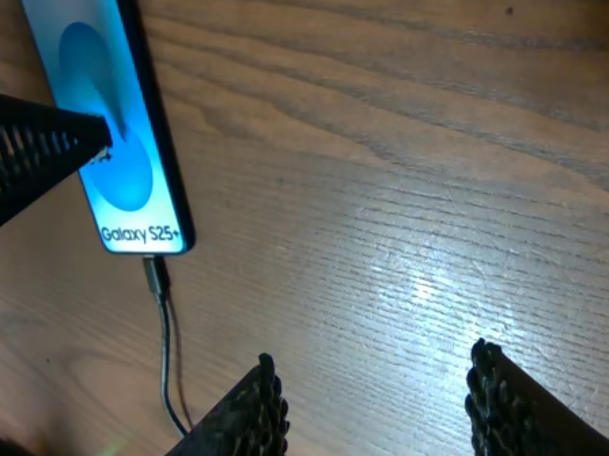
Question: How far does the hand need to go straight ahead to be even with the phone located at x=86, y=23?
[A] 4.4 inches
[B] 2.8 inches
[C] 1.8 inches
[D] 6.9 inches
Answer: [D]

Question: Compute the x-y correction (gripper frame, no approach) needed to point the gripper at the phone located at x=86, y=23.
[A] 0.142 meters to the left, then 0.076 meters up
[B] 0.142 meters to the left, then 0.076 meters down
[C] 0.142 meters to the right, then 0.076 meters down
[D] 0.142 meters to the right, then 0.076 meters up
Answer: [A]

